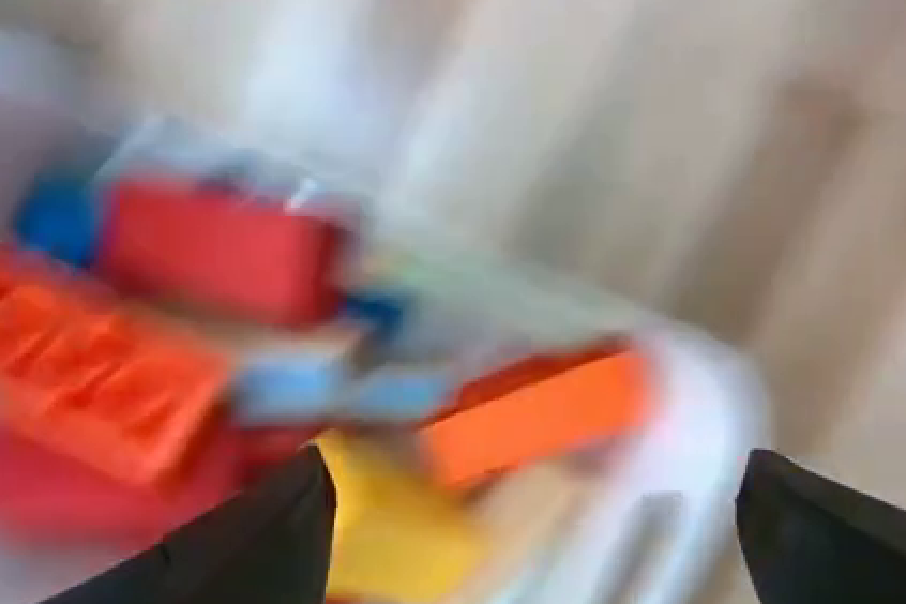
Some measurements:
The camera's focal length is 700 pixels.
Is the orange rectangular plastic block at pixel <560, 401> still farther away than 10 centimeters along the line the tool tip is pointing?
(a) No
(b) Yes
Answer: a
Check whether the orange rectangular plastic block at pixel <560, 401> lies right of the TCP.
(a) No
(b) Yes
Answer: b
